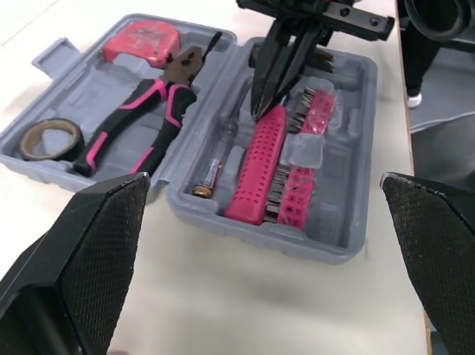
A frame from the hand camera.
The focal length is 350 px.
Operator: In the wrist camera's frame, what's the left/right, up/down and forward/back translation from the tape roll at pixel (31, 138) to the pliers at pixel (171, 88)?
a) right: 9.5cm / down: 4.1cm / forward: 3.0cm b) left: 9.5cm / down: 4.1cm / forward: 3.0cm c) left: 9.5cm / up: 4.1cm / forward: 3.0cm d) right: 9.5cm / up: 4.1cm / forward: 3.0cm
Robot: d)
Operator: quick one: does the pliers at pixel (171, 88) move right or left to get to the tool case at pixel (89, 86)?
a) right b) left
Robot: b)
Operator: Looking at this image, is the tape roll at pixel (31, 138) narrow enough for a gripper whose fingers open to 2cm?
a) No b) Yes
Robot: a)
